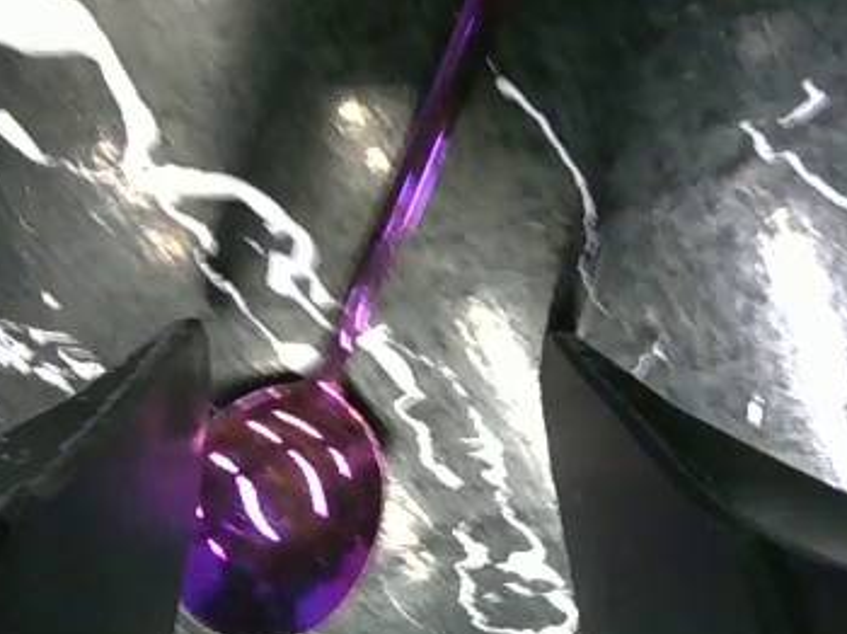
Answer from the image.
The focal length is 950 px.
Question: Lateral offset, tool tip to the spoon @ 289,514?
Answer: left 0.5in

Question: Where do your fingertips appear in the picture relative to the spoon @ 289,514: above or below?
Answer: above

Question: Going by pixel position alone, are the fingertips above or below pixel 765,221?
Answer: below

